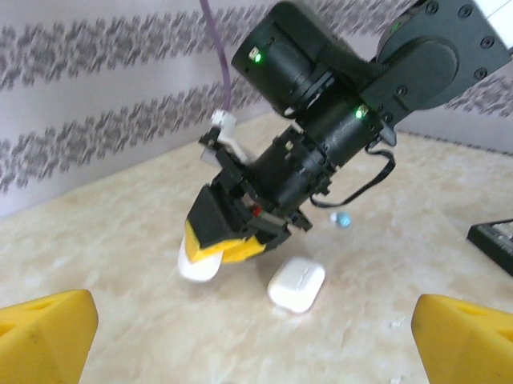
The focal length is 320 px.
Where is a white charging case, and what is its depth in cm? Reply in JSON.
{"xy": [294, 287], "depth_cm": 29.0}
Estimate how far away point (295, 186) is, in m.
0.25
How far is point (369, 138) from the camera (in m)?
0.25
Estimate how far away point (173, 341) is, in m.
0.27
